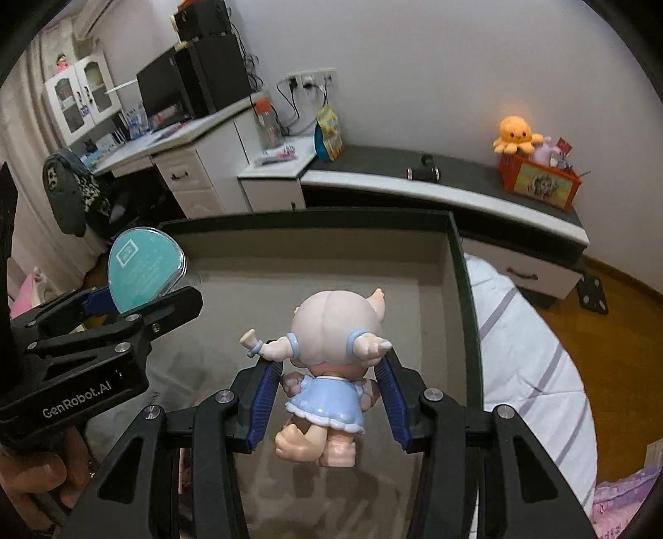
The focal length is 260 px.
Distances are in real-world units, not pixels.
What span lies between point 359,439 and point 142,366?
129 millimetres

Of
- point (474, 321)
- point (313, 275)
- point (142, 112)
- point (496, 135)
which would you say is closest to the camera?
point (474, 321)

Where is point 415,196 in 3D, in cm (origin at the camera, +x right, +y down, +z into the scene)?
(30.0, -29.4, 79.0)

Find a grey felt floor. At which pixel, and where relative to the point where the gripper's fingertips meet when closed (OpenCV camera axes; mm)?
(397, 304), offset (54, -21, 65)

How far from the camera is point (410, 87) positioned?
2.507 ft

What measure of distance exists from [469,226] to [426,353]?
2.642 feet

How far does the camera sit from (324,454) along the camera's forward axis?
7.7cm

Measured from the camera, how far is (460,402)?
115 mm

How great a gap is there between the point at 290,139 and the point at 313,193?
41.8 cm

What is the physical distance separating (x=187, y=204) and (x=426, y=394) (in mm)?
1236

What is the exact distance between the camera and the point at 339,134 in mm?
992

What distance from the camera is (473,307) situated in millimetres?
122

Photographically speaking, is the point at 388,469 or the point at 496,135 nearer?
the point at 388,469

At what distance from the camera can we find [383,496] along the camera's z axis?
112mm

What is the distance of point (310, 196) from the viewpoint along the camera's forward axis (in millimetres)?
972

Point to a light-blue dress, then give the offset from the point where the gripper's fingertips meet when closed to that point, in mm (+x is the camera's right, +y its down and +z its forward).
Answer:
(326, 402), offset (-1, 7, -42)

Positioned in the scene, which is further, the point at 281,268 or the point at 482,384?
the point at 281,268

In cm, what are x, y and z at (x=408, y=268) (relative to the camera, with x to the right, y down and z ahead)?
(6.9, -1.4, 20.7)

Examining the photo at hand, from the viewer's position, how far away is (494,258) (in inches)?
32.32
